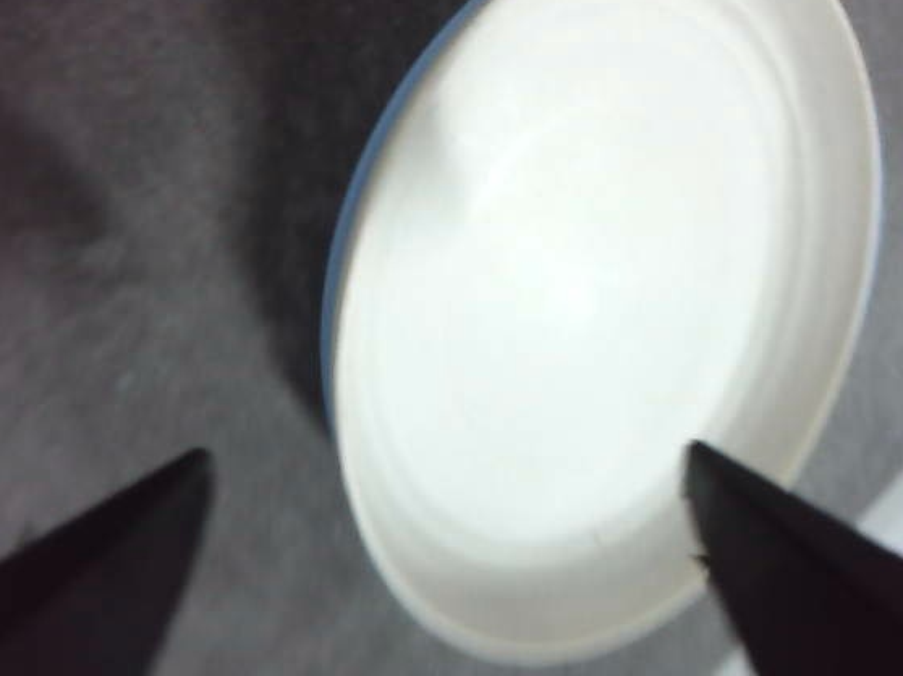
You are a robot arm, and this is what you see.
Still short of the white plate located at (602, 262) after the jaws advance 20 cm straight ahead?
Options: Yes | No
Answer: No
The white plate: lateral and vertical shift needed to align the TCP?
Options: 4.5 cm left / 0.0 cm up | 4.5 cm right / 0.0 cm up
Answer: 4.5 cm right / 0.0 cm up
